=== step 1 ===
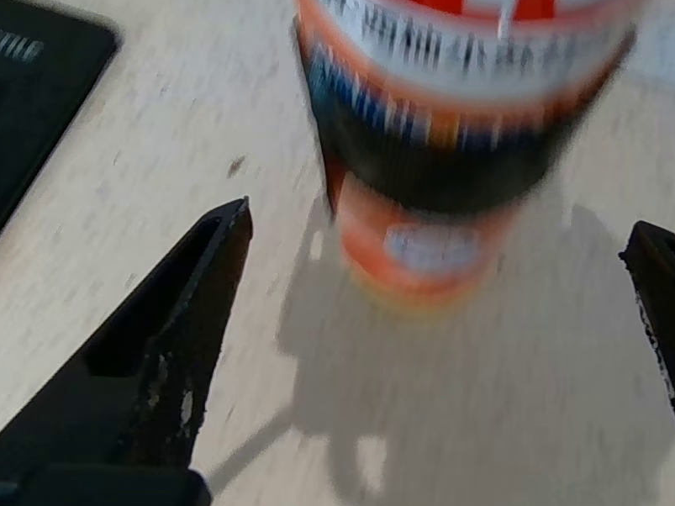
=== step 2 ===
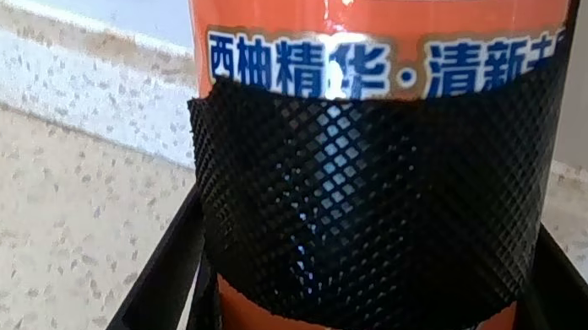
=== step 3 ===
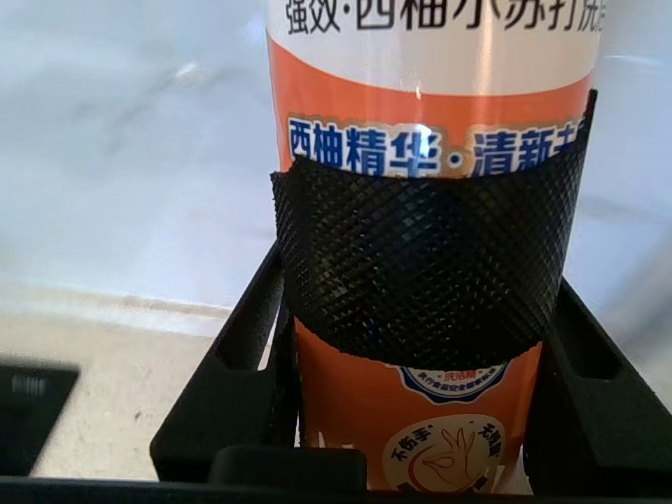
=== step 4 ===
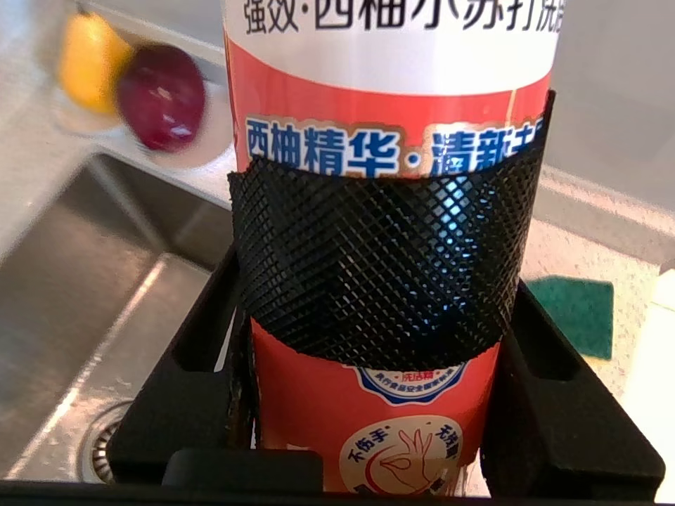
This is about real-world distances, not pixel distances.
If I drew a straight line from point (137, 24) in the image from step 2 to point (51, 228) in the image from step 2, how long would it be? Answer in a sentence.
The Euclidean distance from point (137, 24) in the image from step 2 to point (51, 228) in the image from step 2 measures 76 mm.
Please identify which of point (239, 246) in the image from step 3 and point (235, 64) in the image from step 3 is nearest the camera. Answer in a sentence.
From the camera's viewpoint, the closer of point (239, 246) in the image from step 3 and point (235, 64) in the image from step 3 is point (235, 64) in the image from step 3.
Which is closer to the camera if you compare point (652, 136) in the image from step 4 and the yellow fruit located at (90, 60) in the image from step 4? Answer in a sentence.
Of point (652, 136) in the image from step 4 and the yellow fruit located at (90, 60) in the image from step 4, the one in front from the camera's view is point (652, 136) in the image from step 4.
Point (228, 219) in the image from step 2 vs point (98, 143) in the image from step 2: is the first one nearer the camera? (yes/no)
Yes
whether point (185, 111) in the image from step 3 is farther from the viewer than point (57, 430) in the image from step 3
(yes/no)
No
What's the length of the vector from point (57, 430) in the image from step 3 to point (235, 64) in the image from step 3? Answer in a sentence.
The 3D distance between point (57, 430) in the image from step 3 and point (235, 64) in the image from step 3 comes to 403 mm.
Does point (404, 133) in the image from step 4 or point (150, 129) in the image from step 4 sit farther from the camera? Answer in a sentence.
Of point (404, 133) in the image from step 4 and point (150, 129) in the image from step 4, the one sitting further away is point (150, 129) in the image from step 4.
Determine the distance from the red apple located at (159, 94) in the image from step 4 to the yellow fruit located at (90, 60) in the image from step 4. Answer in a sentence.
The estimated distance from the yellow fruit located at (90, 60) in the image from step 4 to the red apple located at (159, 94) in the image from step 4 is 77 mm.
